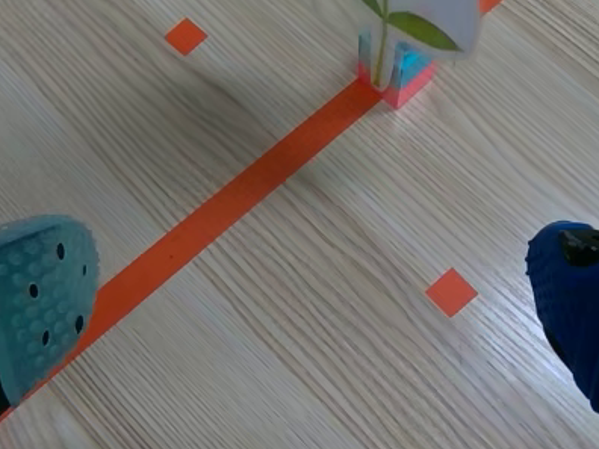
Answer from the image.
What's the distance to the point at (x=194, y=185) from the camera position?
Answer: 332mm
What's the distance from my viewpoint to the point at (x=374, y=414)?
Answer: 283mm
What's the camera depth reading for the point at (x=469, y=9)?
Answer: 232mm
distance from the point at (x=194, y=185) to the point at (x=313, y=284)?
Answer: 87mm
what is distance between the point at (x=150, y=203) and the point at (x=551, y=80)
Answer: 242mm
Need depth of the point at (x=183, y=236) from the camera.
Answer: 322mm
